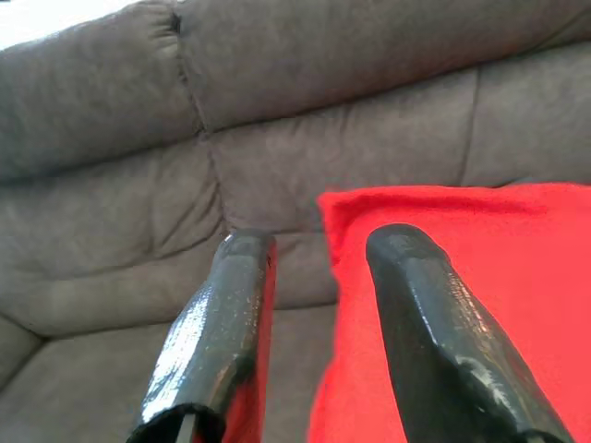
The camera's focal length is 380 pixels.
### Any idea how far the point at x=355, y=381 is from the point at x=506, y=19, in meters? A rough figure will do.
Best guess: 0.47m.

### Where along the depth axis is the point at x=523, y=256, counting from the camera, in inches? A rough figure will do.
17in from the camera.

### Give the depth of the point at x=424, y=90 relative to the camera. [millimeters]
527mm or so.

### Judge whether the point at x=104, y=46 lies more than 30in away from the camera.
no

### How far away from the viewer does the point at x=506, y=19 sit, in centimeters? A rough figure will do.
47cm.

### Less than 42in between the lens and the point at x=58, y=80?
yes

